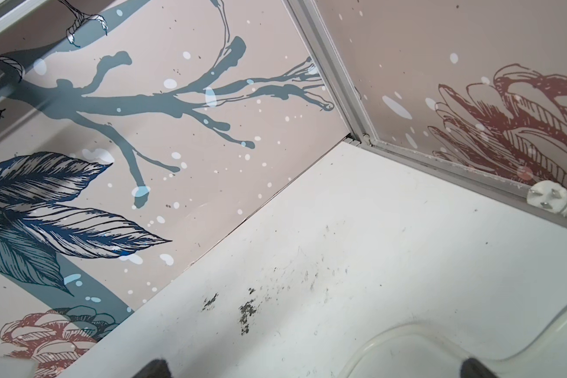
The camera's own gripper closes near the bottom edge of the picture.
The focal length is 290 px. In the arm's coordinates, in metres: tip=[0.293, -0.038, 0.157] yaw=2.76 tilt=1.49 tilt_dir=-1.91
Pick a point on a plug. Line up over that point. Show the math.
Plug: at (547, 196)
Going straight down, the gripper lands: below the picture
Offset right in the picture ≈ 0.172 m
Offset up in the picture ≈ 0.186 m
Picture right, in the arm's axes = (cos(yaw), sin(yaw)) = (cos(2.76), sin(2.76)) = (-0.928, 0.372)
Picture up, in the arm's axes = (-sin(yaw), cos(yaw)) = (-0.372, -0.928)
Move = offset right × picture right + offset up × picture up = 0.172 × (-0.928, 0.372) + 0.186 × (-0.372, -0.928) = (-0.229, -0.109) m
Target = tip + move = (0.293, -0.038) + (-0.229, -0.109) = (0.064, -0.147) m
Distance to move = √((-0.229)² + (-0.109)²) = 0.254 m
Lined up to begin with (within 0.02 m)? 0.254 ≥ 0.02, so no
